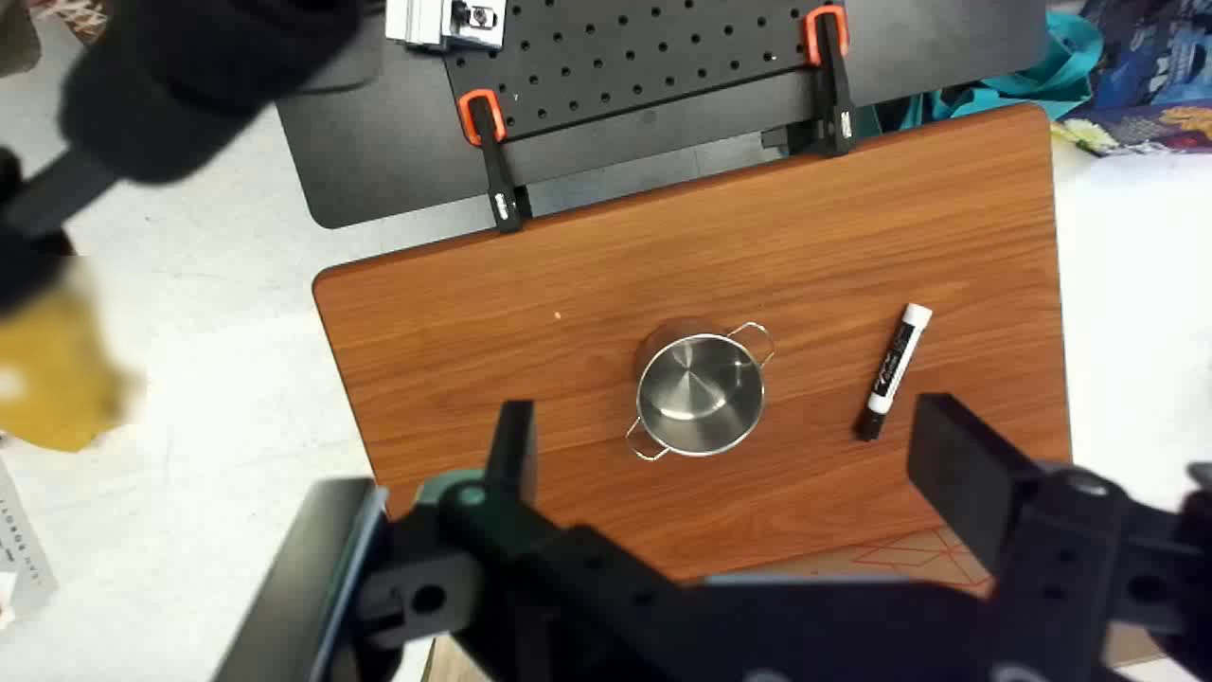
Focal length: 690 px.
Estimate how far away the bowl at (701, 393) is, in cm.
55.6
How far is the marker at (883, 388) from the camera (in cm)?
58.1
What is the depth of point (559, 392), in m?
0.59
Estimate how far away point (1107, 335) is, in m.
1.10
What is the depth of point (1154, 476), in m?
1.16
